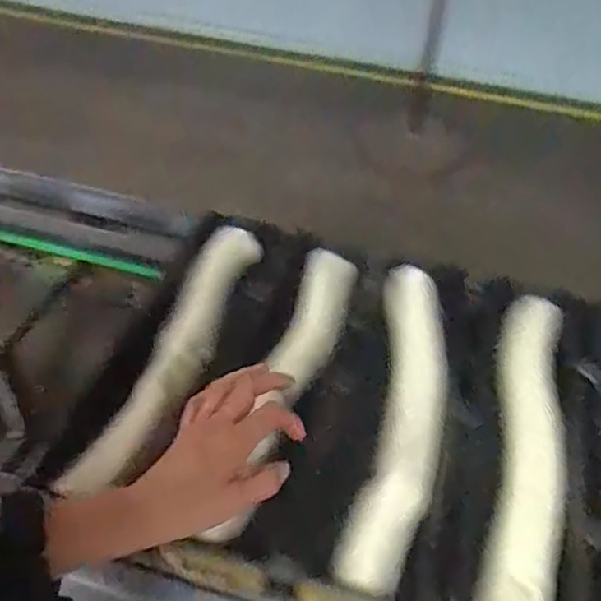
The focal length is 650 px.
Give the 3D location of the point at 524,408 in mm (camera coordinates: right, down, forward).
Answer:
(203, 98, 586)

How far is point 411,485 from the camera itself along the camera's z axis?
21.27 inches

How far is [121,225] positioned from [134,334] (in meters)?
0.219

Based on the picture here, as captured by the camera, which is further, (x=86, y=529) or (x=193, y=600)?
(x=193, y=600)

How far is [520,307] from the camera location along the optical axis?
682 mm

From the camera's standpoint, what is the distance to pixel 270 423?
46.9 cm

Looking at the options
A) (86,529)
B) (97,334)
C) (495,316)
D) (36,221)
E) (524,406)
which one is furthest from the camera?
(97,334)

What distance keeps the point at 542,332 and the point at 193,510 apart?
397 millimetres

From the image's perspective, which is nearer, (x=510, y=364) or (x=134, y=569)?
(x=134, y=569)

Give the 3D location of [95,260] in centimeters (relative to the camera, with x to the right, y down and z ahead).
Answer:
(-27.0, -5.3, 85.5)

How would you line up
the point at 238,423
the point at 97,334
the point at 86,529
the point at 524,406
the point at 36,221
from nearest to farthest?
the point at 86,529 < the point at 238,423 < the point at 524,406 < the point at 36,221 < the point at 97,334

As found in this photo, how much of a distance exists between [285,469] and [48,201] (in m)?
0.536

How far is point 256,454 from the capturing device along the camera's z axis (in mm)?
461

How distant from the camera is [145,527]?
0.420m

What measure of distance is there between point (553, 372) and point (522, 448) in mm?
96

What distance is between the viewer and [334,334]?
681mm

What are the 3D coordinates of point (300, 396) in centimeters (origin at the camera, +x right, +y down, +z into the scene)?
(0.0, 9.4, 63.4)

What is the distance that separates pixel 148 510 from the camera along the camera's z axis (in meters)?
0.422

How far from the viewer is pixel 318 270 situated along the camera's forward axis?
0.687m

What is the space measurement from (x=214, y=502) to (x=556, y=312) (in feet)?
1.374

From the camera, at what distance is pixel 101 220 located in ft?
2.787

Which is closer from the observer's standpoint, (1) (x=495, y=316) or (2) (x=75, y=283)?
(1) (x=495, y=316)

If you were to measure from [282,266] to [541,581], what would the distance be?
0.384 m
